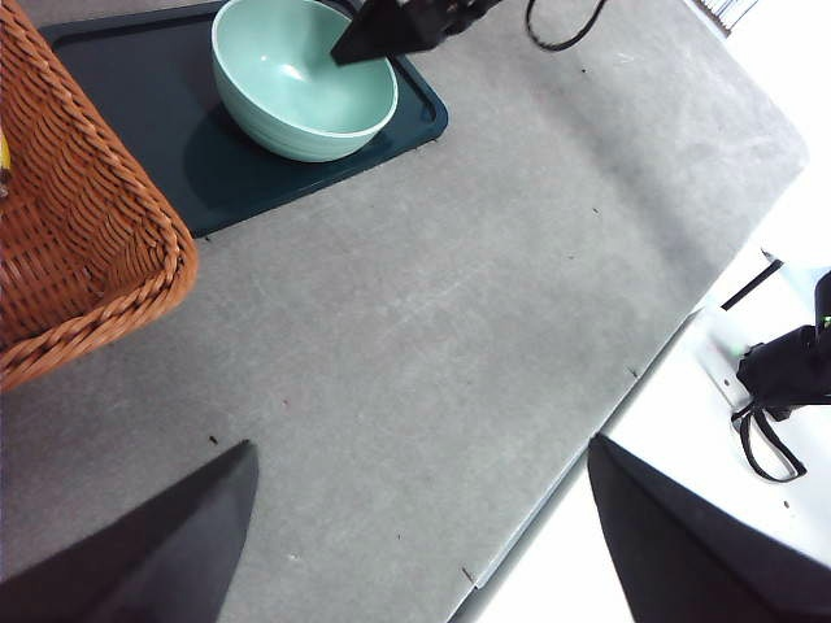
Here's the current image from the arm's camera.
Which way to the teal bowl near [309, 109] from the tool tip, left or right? Left.
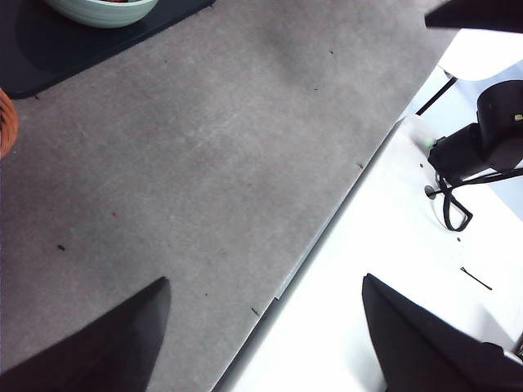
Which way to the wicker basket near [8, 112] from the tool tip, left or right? Left.
